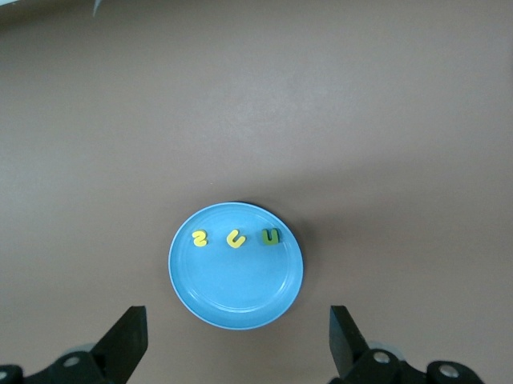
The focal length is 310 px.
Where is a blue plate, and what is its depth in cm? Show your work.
Location: (237, 280)
Opposite edges: (169, 266), (302, 266)
Span in the image = 302 - 169 = 133 px
True span ~ 19.7 cm
Depth = focal length * true span / span in the image = 310 * 19.7 / 133 = 45.9 cm
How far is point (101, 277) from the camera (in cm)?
49.9
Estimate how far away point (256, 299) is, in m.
0.478
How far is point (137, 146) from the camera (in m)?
0.458
